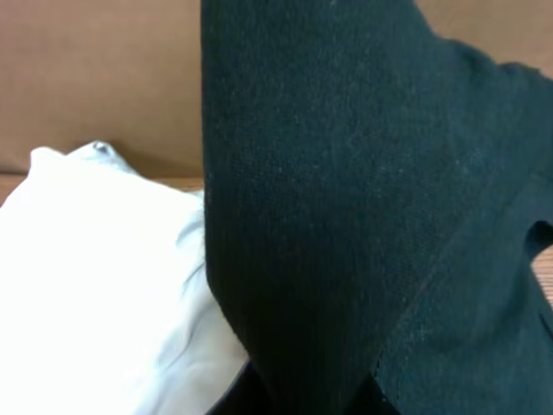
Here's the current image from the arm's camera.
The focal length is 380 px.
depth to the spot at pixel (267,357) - 72 millimetres
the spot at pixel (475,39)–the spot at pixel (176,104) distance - 182 millimetres
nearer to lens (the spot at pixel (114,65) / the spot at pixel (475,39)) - The spot at pixel (475,39)
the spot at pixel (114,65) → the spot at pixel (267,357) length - 211 millimetres
